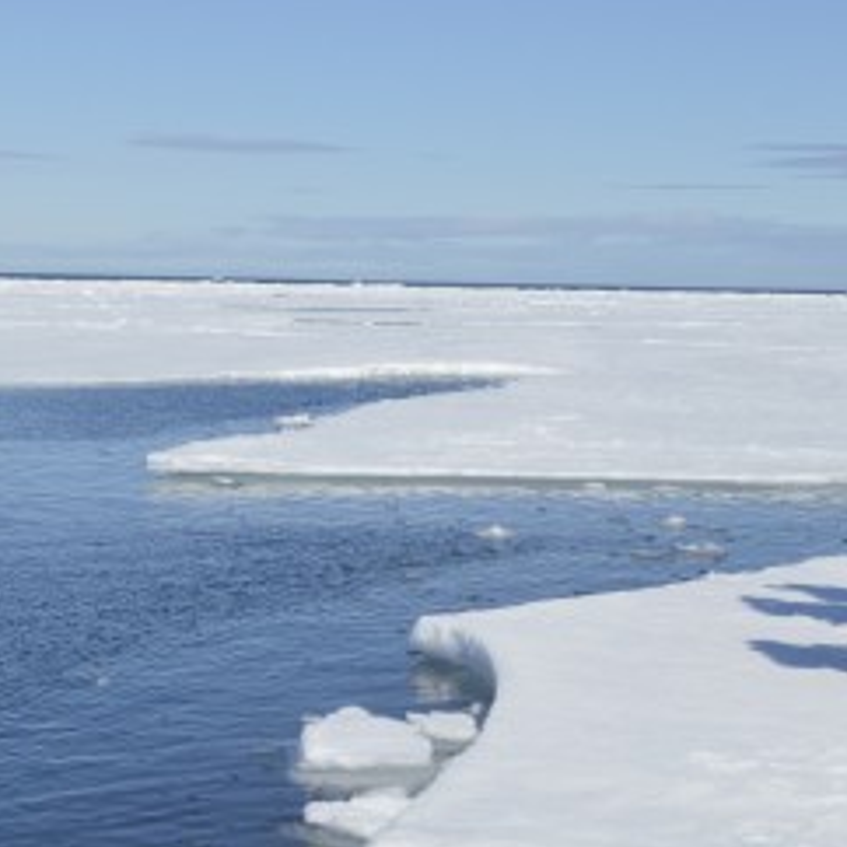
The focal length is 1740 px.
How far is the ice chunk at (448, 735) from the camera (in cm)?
891.4
